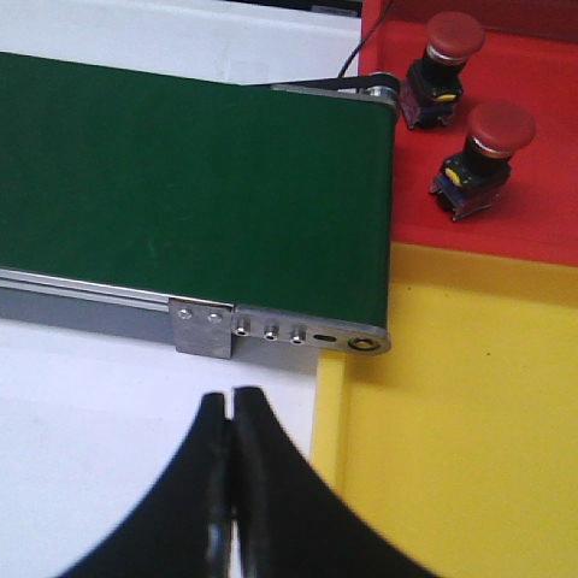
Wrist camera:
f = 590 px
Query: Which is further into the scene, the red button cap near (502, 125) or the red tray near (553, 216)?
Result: the red tray
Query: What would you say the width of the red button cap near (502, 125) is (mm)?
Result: 37 millimetres
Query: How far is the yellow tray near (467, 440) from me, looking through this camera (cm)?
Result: 33.6 centimetres
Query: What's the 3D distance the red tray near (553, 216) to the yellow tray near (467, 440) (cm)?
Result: 17.6 centimetres
